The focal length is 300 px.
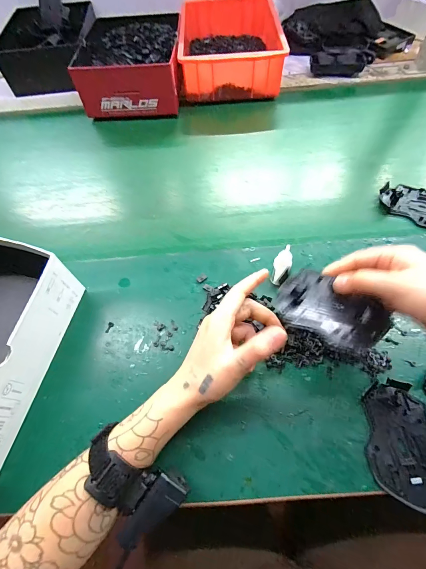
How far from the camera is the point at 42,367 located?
0.350 m

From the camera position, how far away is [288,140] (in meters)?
0.559

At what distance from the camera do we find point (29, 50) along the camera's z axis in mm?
654

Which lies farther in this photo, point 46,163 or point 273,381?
point 46,163

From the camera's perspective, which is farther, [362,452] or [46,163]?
[46,163]

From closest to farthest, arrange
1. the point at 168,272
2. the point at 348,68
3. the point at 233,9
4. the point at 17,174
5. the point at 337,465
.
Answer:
the point at 337,465, the point at 168,272, the point at 17,174, the point at 348,68, the point at 233,9

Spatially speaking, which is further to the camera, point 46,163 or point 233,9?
point 233,9

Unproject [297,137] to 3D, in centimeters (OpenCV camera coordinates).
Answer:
(16.1, -27.8, 56.4)

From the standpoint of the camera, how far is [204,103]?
618 mm

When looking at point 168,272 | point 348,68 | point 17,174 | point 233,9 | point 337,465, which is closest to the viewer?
point 337,465

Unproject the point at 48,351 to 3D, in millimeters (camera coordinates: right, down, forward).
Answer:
(-197, 81, 356)

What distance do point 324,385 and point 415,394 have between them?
0.098m

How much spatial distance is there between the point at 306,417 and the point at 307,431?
14 millimetres

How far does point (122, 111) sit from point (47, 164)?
180mm

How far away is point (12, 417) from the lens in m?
0.315

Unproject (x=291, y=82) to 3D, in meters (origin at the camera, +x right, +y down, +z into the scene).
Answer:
(0.170, -0.437, 0.643)

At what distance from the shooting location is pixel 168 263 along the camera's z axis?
0.428 metres

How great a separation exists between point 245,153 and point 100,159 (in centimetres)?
26.9

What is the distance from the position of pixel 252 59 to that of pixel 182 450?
25.54 inches

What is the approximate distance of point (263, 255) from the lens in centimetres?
42.6

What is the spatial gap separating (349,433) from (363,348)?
3.81 inches

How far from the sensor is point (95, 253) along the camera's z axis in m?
0.451

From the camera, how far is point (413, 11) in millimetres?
657
